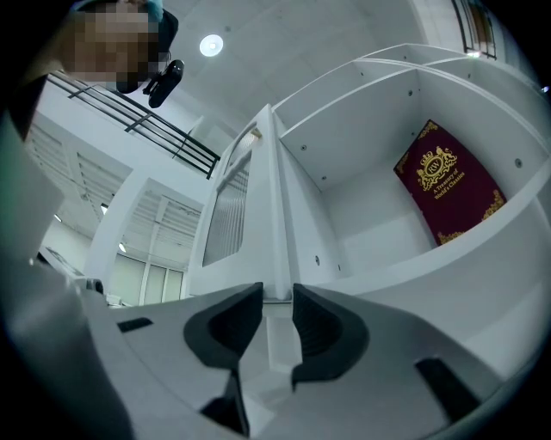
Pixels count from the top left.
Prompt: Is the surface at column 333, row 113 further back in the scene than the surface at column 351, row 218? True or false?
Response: False

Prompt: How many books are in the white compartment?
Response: There is one book in the compartment.

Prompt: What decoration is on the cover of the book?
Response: It has a gold crest, gold lettering and ornate gold corner designs.

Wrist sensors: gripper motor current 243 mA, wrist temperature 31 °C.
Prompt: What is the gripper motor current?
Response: 243 mA

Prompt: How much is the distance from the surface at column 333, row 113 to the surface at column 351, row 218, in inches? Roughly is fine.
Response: My estimate is 11 in.

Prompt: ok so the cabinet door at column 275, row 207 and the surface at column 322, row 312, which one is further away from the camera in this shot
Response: the cabinet door at column 275, row 207

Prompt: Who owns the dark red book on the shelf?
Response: Can't tell from the photo.

